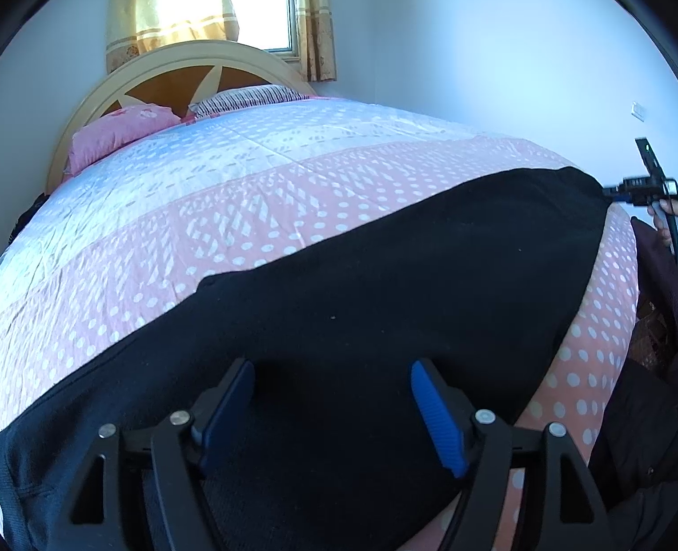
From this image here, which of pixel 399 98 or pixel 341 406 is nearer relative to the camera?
pixel 341 406

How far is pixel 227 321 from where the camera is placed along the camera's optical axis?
12.6cm

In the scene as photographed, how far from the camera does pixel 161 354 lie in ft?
0.362

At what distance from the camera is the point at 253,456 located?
0.276ft

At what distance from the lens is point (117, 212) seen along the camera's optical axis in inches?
11.27

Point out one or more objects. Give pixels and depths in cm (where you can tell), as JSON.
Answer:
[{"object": "black pants", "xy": [383, 300], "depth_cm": 13.8}, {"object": "dark maroon sleeve", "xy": [676, 295]}, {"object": "bed", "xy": [250, 189], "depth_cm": 28.7}]

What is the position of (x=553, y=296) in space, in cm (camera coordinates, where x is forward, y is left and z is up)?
(14.4, -14.8, -1.1)

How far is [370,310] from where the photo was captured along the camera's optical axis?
5.25 inches

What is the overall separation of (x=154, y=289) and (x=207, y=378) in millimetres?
108

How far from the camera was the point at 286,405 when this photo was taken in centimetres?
9.9

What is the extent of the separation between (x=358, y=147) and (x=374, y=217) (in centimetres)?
23.8

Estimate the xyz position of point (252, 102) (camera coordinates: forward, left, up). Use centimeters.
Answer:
(119.4, 45.2, 93.5)

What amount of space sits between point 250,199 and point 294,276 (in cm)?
15.8

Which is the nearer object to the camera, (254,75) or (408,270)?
(408,270)

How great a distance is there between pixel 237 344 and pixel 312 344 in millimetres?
35

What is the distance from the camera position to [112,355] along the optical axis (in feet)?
0.360

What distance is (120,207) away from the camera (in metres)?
0.297
